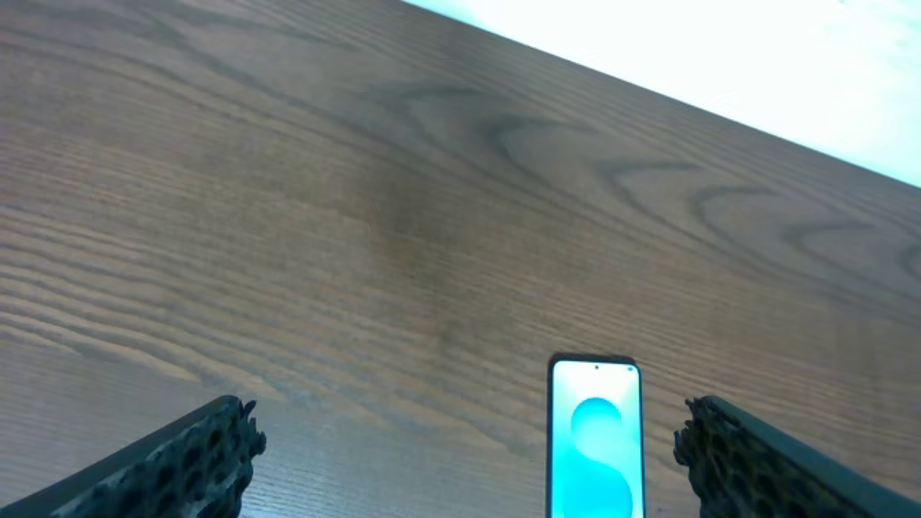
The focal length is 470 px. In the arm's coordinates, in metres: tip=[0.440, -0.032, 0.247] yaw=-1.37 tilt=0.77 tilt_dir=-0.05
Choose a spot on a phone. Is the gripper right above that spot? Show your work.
Phone: at (596, 449)
Spot straight below the gripper: (378, 402)
Offset right in the image ~ 0.163 m
Offset up in the image ~ -0.034 m
Image right, in the arm's axes = (cos(yaw), sin(yaw)) = (cos(-1.37), sin(-1.37)) = (0.199, -0.980)
Image up, in the arm's axes = (-sin(yaw), cos(yaw)) = (0.980, 0.199)
Move = offset right * image right + offset up * image up = 0.163 * (0.199, -0.980) + (-0.034) * (0.980, 0.199) = (-0.001, -0.167) m
New position = tip + move = (0.440, -0.032) + (-0.001, -0.167) = (0.439, -0.199) m
Distance to move = sqrt((-0.001)**2 + (-0.167)**2) = 0.167 m
Lined up (within 0.02 m)? 0.167 >= 0.02, so no
